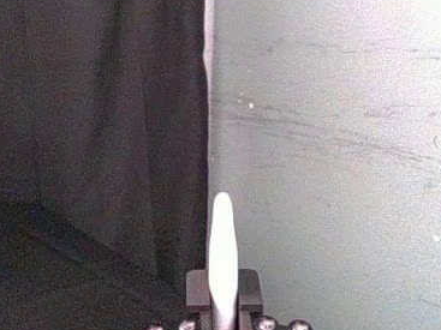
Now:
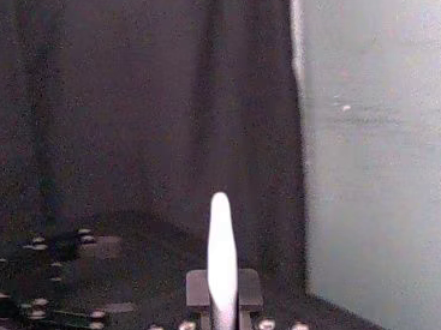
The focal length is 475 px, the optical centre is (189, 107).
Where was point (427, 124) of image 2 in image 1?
[325, 127]
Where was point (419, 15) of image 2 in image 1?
[326, 17]
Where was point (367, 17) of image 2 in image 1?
[276, 15]
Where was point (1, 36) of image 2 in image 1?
out of view
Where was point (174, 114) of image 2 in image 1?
[73, 102]
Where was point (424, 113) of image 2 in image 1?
[324, 116]
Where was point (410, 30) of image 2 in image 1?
[316, 32]
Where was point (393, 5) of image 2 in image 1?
[302, 5]
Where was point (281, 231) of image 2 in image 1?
[181, 227]
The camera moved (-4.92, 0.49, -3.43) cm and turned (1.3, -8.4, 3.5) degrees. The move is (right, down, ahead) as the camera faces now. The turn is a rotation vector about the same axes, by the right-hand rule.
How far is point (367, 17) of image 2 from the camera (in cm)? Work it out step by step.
In image 1: (276, 15)
Lens distortion: small
With the camera's turn undone = (276, 15) rotated by (-1.3, 8.4, -3.5) degrees = (344, 15)
Parallax in x = 344 - 367 = -23 px
Pixels from centre = 344 - 189 = 155 px
Depth = (focal length × move right - pixels from centre × move ahead) / parallax = (475 × (-4.92) - 155 × (-3.43)) / (-23) = (-2337 - (-531.65)) / (-23) = -1805.35 / (-23) = 78.5 cm
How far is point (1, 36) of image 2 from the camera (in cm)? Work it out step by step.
In image 1: out of view, so can't triangulate
Depth by eye ≈ 70.6 cm
